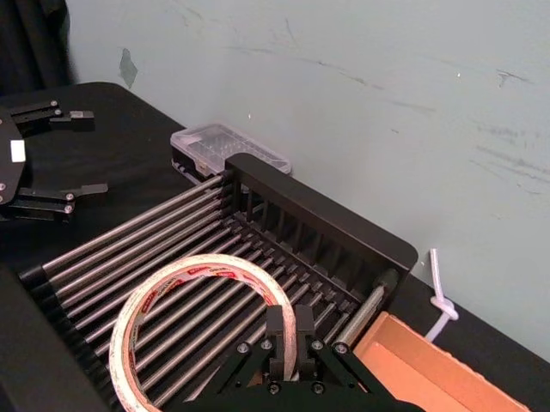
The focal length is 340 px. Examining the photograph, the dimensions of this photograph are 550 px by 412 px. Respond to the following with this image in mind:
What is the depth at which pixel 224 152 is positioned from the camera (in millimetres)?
453

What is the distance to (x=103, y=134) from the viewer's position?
21.93 inches

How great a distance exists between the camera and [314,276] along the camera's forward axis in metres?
0.348

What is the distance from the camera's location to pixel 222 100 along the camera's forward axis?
0.512m

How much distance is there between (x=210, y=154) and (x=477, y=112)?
1.004ft

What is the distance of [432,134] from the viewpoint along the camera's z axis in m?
0.313

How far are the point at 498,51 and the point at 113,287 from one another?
37.8 centimetres

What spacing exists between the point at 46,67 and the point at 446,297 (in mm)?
933

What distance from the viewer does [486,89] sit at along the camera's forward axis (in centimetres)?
26.9

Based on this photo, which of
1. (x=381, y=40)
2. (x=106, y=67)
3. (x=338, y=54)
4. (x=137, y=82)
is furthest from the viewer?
(x=106, y=67)

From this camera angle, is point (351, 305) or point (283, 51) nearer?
point (351, 305)

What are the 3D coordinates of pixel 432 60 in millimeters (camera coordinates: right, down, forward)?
(134, -130, 288)

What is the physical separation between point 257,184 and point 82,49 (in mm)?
729

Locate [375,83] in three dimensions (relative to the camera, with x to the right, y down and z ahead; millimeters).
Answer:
(97, -126, 332)

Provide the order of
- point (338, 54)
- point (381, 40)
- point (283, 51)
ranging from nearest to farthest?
point (381, 40) → point (338, 54) → point (283, 51)

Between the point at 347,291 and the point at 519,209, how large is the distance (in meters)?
0.166

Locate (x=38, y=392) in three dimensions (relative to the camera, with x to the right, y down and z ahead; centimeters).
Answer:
(-12.4, 9.4, 17.4)

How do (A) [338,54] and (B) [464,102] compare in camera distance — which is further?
(A) [338,54]

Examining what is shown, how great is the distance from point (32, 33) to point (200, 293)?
77.2 cm

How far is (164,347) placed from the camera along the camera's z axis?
274mm

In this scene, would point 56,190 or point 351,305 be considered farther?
point 56,190

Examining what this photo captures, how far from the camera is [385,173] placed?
0.365 meters

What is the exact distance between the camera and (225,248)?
1.211ft
